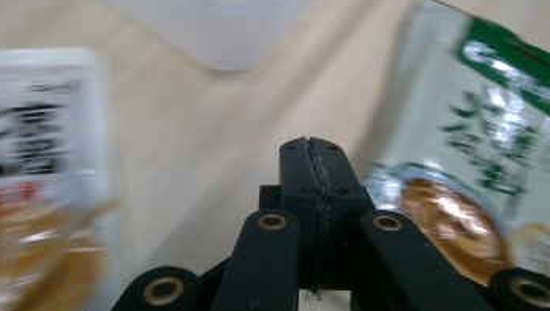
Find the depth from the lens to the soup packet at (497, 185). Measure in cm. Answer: Close to 15.2 centimeters.
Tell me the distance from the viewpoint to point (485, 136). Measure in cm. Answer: The camera is 16.1 centimeters from point (485, 136).
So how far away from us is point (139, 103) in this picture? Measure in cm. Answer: It's roughly 16.2 centimeters from the lens.
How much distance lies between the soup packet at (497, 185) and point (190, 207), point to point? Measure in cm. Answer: Roughly 13.5 centimeters in a straight line.
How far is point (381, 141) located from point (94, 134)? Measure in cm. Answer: Roughly 12.5 centimeters.
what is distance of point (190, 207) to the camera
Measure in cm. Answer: 14.6 centimeters or so.
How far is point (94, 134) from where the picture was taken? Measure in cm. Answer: I'd say 14.9 centimeters.
